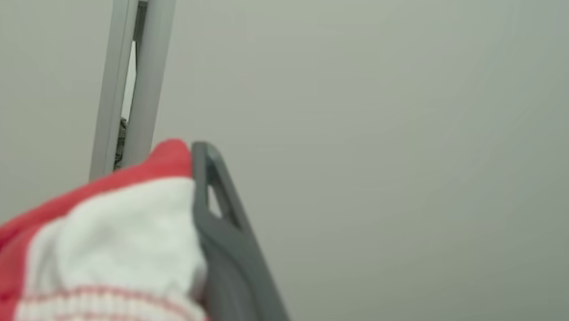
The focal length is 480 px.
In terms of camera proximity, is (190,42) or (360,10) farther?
(360,10)

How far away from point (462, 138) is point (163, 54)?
56.8 centimetres

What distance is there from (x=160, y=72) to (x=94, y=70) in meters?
0.085

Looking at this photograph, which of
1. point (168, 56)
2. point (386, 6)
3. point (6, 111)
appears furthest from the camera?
point (386, 6)

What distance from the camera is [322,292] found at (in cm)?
83.3

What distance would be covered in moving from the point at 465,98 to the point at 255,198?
421 mm

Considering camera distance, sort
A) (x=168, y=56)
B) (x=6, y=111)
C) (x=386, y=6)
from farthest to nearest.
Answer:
(x=386, y=6) > (x=168, y=56) > (x=6, y=111)

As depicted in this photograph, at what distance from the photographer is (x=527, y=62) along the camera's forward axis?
0.931 m

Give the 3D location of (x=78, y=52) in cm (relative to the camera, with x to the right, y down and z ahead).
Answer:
(-25.1, -13.2, 53.7)

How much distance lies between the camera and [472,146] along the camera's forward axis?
920 mm

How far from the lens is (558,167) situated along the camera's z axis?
1.066 m

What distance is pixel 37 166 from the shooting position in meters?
0.544

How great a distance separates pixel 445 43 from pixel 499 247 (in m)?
0.453

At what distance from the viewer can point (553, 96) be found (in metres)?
0.995

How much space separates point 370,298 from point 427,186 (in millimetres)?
223

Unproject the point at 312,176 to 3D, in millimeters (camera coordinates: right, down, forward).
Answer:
(40, 25, 759)

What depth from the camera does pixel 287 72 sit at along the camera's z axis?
688 mm

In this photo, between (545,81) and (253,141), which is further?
(545,81)

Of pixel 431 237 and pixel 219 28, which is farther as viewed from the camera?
pixel 431 237

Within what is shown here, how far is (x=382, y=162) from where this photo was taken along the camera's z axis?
2.704 ft

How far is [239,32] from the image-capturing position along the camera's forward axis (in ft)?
2.082

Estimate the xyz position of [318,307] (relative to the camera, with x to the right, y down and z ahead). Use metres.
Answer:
(0.053, 0.248, 0.840)

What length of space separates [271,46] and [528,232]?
2.368 feet
